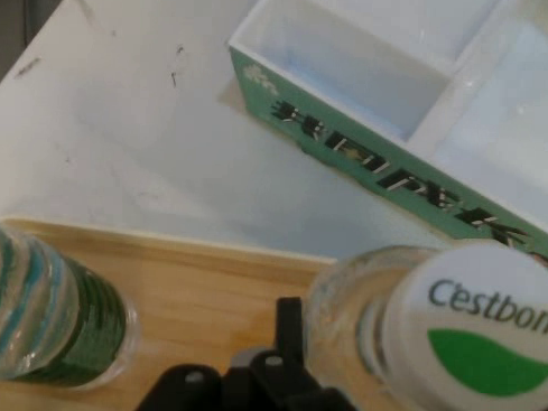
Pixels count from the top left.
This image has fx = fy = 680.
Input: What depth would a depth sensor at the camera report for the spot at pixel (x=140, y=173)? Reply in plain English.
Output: Close to 415 mm.
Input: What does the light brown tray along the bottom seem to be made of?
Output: Wood, or something wood-like
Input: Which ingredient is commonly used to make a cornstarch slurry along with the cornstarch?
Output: Cold water
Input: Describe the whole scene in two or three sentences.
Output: A pale, scuffed surface holds a light brown tray and a white box with compartments and a green side. Two clear drink containers are at the left and right, one with a green label and one with a white cap. Part of a black gripper shows at the bottom edge.
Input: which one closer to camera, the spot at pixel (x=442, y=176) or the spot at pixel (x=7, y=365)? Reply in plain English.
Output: The spot at pixel (x=7, y=365) is nearer the lens.
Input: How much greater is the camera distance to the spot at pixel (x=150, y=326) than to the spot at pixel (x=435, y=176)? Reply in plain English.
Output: About 67 mm.
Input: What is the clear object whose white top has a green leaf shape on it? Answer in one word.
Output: Bottle
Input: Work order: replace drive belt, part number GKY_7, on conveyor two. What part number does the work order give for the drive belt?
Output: The part number for the drive belt is GKY_7.
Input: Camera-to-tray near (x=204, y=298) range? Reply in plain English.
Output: About 382 mm.
